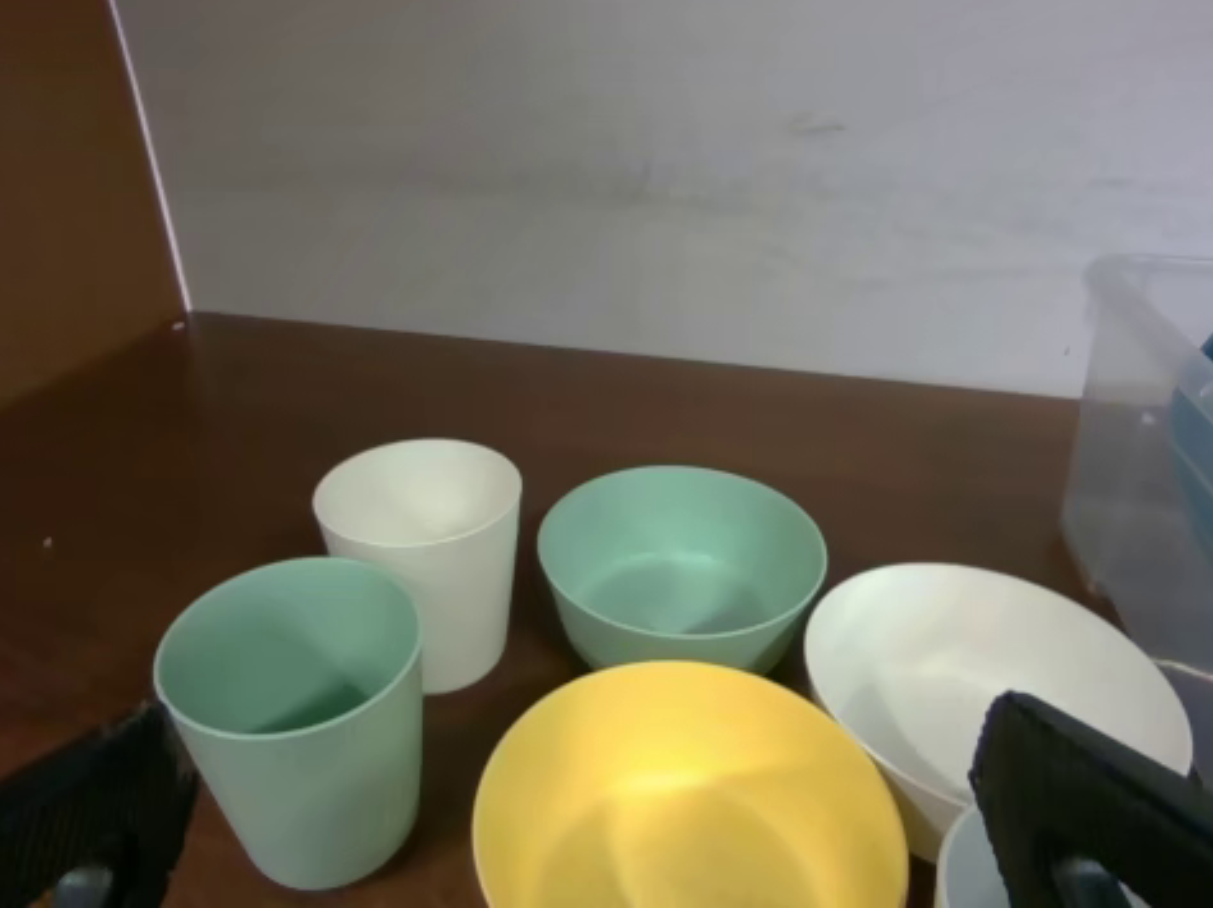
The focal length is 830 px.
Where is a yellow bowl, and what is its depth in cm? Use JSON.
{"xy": [676, 794], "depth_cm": 28.7}
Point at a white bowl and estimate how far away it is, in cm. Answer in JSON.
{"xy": [932, 635], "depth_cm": 34.1}
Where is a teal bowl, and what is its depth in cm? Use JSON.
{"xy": [681, 553], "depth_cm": 40.9}
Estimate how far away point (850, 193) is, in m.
0.553
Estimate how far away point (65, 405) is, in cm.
57.7
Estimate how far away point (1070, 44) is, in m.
0.485
